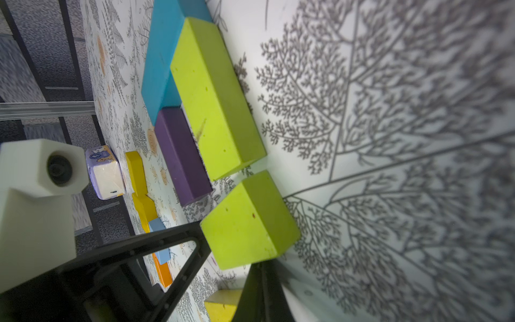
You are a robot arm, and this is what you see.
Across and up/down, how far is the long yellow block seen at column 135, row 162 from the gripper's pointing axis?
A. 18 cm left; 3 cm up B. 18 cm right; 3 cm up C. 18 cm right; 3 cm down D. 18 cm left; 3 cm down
D.
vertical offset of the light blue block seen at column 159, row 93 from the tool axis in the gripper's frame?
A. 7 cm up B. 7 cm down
A.
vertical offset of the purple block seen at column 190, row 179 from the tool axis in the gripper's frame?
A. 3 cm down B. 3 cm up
B.
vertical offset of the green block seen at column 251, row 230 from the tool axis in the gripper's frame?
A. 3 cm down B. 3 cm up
B.
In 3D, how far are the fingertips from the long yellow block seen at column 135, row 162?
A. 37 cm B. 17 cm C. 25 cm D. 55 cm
C.
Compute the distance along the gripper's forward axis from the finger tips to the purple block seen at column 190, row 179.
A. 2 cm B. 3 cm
B.
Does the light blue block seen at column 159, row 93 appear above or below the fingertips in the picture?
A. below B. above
B.
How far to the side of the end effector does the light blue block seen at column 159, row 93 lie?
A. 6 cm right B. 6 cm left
B.
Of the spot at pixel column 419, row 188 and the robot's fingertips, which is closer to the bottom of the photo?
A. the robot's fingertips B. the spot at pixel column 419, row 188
A.
